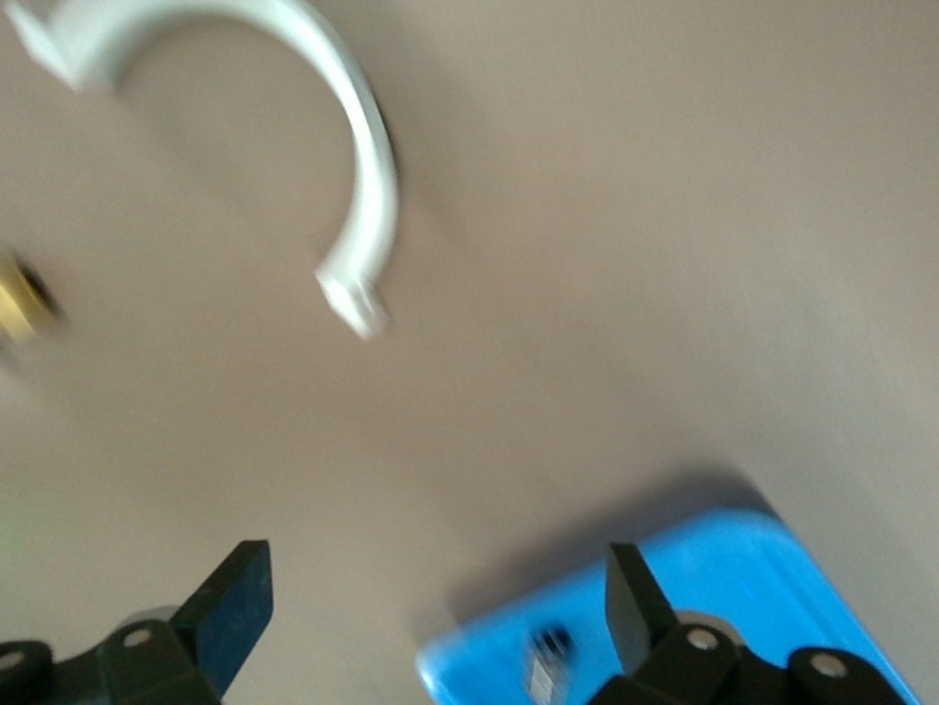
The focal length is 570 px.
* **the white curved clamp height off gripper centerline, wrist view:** up: 8 inches
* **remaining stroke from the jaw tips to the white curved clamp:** 4 inches
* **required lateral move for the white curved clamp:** left
